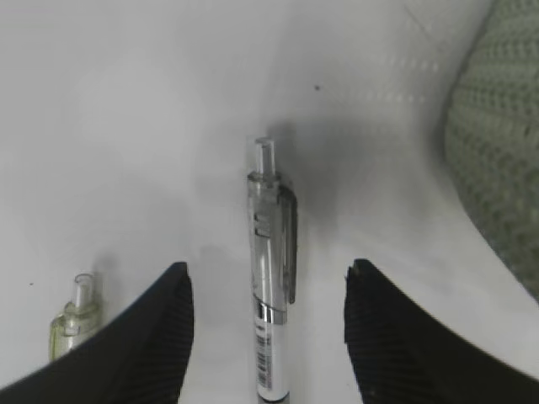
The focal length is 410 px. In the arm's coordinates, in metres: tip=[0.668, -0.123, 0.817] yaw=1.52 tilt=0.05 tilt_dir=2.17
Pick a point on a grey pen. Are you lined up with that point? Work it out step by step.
Grey pen: pixel (271, 277)
Where the gripper would land: (265, 251)
Error right in the picture ≈ 0.002 m
Error up in the picture ≈ -0.009 m
Picture right, in the arm's axes = (cos(yaw), sin(yaw)) = (cos(1.52), sin(1.52)) = (0.051, 0.999)
Picture up, in the arm's axes = (-sin(yaw), cos(yaw)) = (-0.999, 0.051)
Move = error right × picture right + error up × picture up = 0.002 × (0.051, 0.999) + (-0.009) × (-0.999, 0.051) = (0.009, 0.002) m
Target = tip + move = (0.668, -0.123) + (0.009, 0.002) = (0.677, -0.121) m
Length of the move = √(0.009² + 0.002²) = 0.009 m
Lined up (within 0.02 m)? 0.009 < 0.02, so yes
